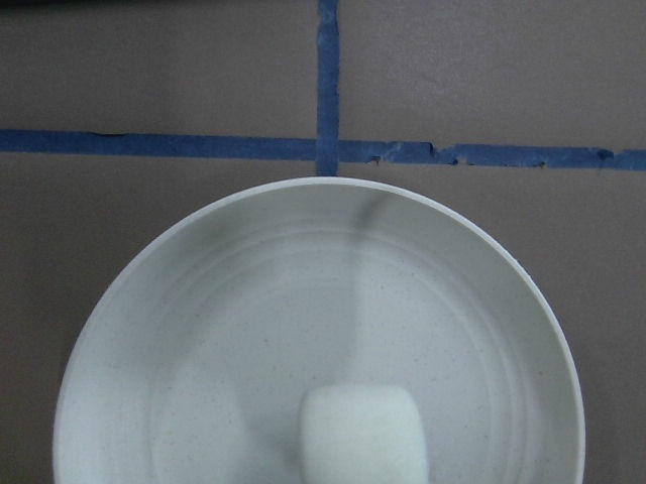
What's the depth of the round off-white plate at x=202, y=333 in this frame? I need it in cm. Round it. Tell me briefly. Answer: 20 cm or so.
Find the depth of pixel x=286, y=92. I need it in cm. Round it. Tell me briefly. Answer: Maybe 21 cm.
Work out how far the round off-white plate at x=202, y=333 is from pixel x=452, y=272. I need it in cm. Round it. Tell me briefly. Answer: 11 cm
What's the camera depth reading for pixel x=404, y=300? I need it in cm. Round it. Answer in a sentence. Answer: Pixel x=404, y=300 sits about 21 cm away.
Is the camera more than 30 cm away from pixel x=552, y=52? Answer: no
What is the depth value of pixel x=64, y=315? I need it in cm. Round it. Tell me briefly. Answer: About 20 cm from the camera.
dist pixel x=552, y=52 to pixel x=404, y=300? I need it in cm. Round it. Answer in a sentence. Answer: The distance is about 14 cm.
